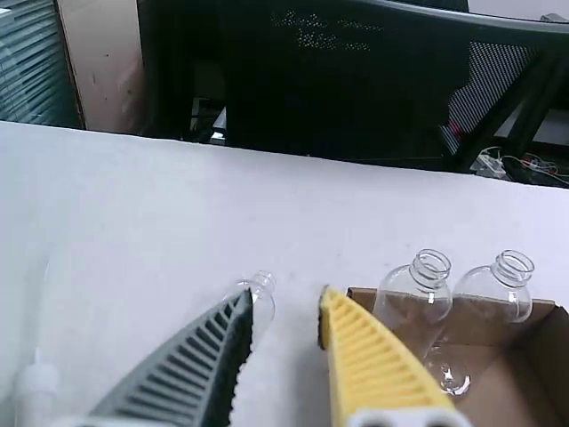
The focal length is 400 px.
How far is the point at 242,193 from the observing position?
0.468 metres

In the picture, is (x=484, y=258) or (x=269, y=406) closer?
(x=269, y=406)

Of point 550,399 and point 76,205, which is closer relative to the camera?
point 550,399

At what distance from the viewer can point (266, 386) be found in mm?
281

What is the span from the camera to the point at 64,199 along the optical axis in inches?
16.98

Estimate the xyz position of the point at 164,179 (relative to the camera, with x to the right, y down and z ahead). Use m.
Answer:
(-0.146, -0.042, 0.478)

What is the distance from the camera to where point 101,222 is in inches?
16.22

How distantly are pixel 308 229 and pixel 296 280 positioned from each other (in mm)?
74

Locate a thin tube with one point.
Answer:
(36, 387)

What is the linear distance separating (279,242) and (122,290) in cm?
15.2

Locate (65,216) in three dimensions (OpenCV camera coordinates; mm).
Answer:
(-226, 2, 412)

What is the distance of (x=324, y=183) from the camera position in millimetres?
495

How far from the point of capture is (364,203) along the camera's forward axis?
0.467 meters

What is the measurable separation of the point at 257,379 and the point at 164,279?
0.420 feet

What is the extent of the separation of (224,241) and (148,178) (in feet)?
0.471

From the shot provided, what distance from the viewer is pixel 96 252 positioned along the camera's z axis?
0.380 metres

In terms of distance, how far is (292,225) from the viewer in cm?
42.8

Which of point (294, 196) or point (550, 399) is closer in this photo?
point (550, 399)
